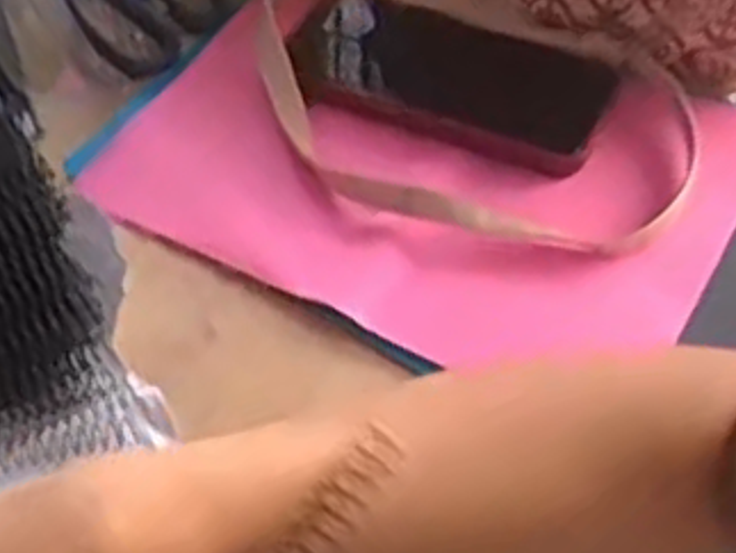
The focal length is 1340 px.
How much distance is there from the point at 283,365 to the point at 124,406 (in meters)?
0.07

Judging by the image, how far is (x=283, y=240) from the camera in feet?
2.09

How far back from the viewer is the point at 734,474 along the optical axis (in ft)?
1.27

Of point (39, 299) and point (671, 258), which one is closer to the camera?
point (39, 299)

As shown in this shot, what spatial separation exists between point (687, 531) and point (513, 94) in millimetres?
421

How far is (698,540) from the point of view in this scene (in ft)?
1.28

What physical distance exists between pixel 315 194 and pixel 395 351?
9.6cm

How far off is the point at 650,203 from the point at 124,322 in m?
0.27

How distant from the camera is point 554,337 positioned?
0.63m

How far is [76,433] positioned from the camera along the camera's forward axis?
53.8 centimetres

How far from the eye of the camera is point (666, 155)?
670 millimetres

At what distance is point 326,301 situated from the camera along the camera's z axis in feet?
2.07

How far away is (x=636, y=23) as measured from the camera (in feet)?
2.31

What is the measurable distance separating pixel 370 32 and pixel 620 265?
240 mm

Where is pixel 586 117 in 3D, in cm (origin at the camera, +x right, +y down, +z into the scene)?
(12.1, -8.9, 75.2)

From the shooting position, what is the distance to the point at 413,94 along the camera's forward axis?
0.82 m

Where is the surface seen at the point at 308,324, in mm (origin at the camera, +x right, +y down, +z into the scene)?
(-26, 21, 595)

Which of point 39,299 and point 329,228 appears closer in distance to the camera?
point 39,299

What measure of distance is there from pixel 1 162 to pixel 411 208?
0.19 metres

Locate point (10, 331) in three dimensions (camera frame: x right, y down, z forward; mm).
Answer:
(-154, 24, 569)
